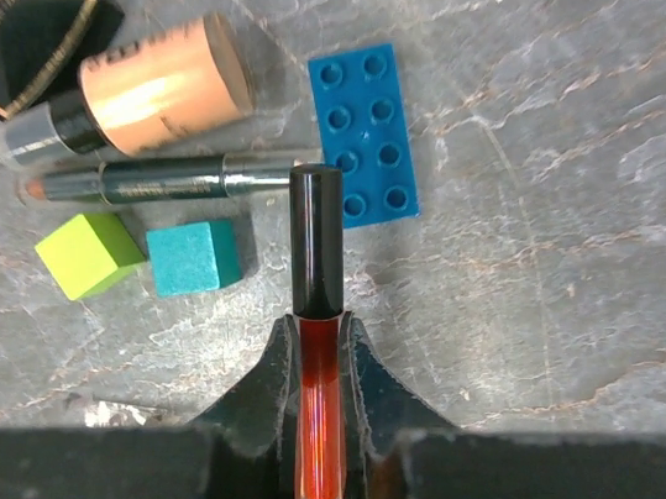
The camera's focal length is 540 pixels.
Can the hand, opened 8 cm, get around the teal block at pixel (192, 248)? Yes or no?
Yes.
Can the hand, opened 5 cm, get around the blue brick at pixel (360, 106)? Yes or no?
Yes.
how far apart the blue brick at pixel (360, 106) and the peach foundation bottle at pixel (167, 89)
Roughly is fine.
Approximately 7 cm.
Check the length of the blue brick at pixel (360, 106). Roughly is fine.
Approximately 6 cm.
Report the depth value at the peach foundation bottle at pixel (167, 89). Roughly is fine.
Approximately 18 cm.
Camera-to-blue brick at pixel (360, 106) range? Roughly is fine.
Approximately 20 cm.
